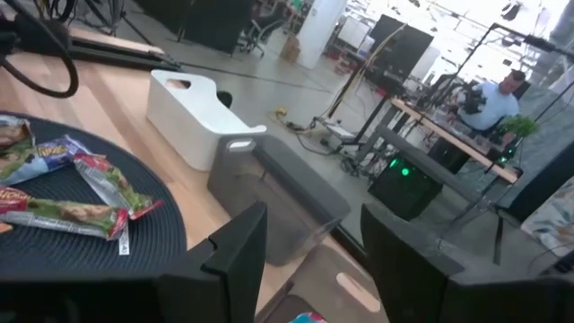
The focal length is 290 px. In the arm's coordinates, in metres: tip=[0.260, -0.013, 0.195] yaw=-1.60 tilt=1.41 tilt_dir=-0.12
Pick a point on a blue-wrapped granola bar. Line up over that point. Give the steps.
Blue-wrapped granola bar: pixel (37, 161)
Where the gripper would land: below the picture
Error right in the picture ≈ -0.212 m
Error up in the picture ≈ 0.190 m
Picture right, in the arm's axes = (cos(yaw), sin(yaw)) = (cos(-1.60), sin(-1.60)) = (-0.029, -1.000)
Picture up, in the arm's axes = (-sin(yaw), cos(yaw)) = (1.000, -0.029)
Move = error right · picture right + error up · picture up = -0.212 · (-0.029, -1.000) + 0.190 · (1.000, -0.029) = (0.196, 0.206) m
New position = tip + move = (0.260, -0.013) + (0.196, 0.206) = (0.456, 0.193) m
Length of the move = √(0.196² + 0.206²) = 0.284 m
Lined up already (within 0.02 m)? 0.284 ≥ 0.02, so no
